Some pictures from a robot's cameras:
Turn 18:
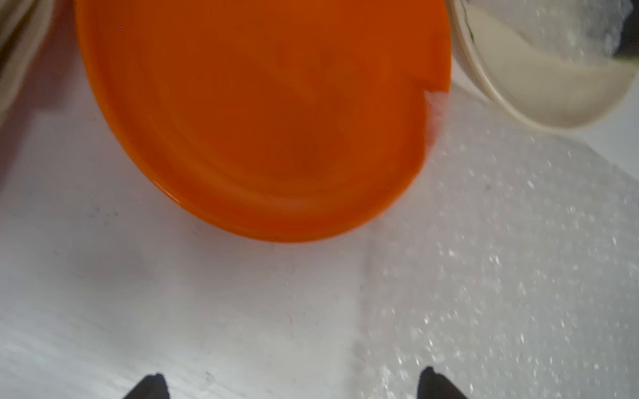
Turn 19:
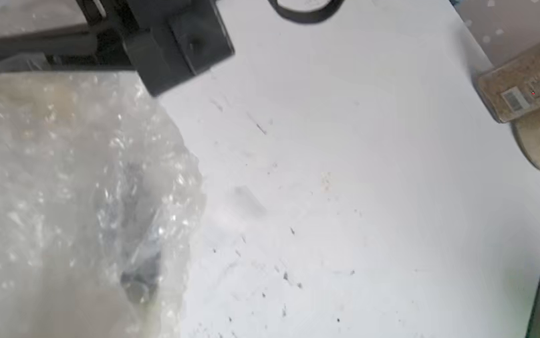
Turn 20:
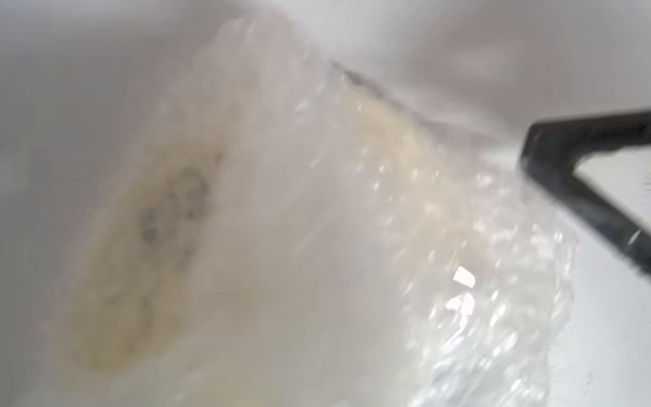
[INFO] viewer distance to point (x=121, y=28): 5.4 in
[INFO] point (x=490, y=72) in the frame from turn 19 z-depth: 19.2 in
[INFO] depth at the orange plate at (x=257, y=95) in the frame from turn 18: 5.4 in
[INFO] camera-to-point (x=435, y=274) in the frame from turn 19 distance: 12.9 in
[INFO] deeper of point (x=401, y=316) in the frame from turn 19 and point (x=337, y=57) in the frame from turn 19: point (x=337, y=57) in the frame from turn 19
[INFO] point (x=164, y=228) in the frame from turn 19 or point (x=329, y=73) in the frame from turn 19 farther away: point (x=329, y=73) in the frame from turn 19
